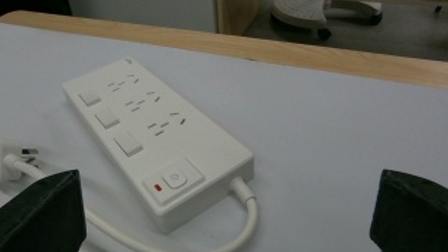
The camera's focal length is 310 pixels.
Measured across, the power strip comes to 8.5 cm.
